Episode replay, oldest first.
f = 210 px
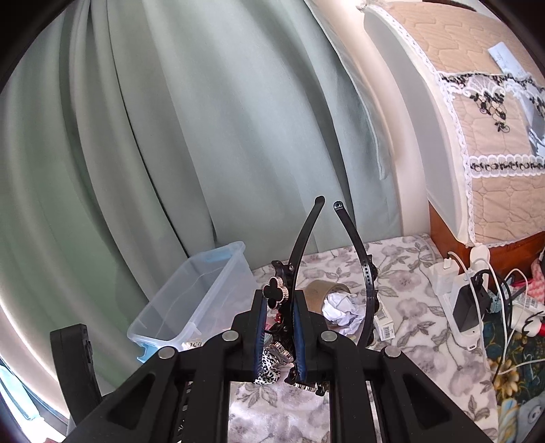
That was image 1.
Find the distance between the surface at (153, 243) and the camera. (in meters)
About 0.496 m.
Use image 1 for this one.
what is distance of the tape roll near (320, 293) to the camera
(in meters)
About 0.347 m.
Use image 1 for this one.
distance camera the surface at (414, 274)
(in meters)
About 0.371 m.
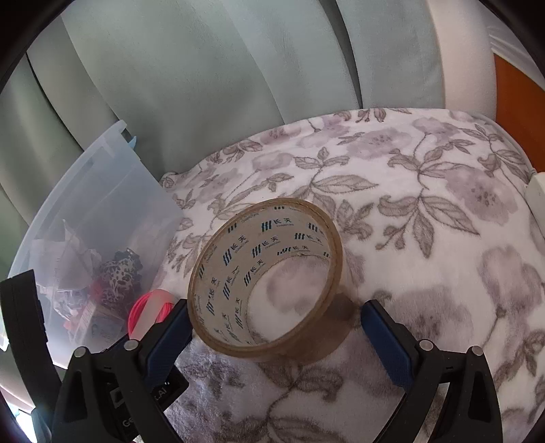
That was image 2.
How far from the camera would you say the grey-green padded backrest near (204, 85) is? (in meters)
About 0.222 m.
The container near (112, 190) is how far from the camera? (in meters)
About 0.173 m.
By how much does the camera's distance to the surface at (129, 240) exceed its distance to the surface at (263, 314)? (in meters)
About 0.063 m.
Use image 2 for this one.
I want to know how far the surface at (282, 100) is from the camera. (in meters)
About 0.234 m.
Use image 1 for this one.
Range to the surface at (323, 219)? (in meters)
About 0.511 m.
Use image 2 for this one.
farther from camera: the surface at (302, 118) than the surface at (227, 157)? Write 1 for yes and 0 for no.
0
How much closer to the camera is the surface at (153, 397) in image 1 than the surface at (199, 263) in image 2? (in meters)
0.073 m.
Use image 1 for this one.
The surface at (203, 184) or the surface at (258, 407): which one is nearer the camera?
The surface at (258, 407).
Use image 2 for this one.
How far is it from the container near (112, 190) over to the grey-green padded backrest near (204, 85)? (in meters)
About 0.187 m.
